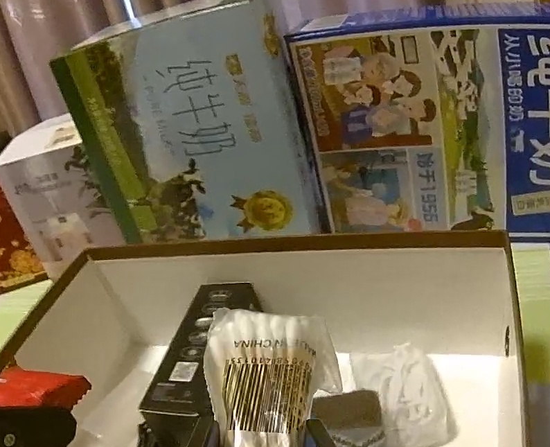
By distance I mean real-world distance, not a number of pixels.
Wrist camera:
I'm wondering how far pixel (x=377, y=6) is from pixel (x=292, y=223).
roughly 98.1 centimetres
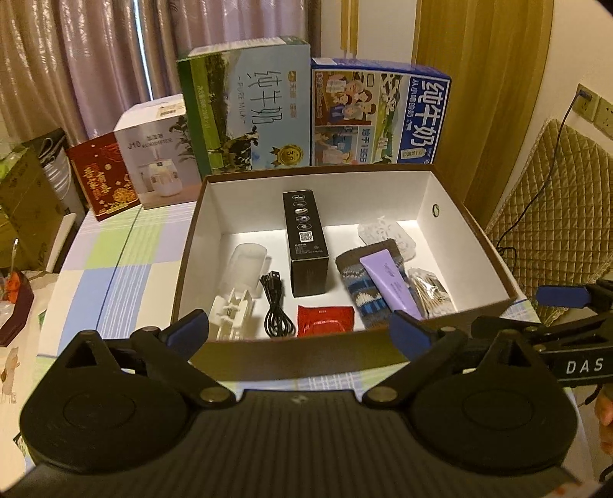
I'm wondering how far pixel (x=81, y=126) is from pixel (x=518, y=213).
roughly 193.6 centimetres
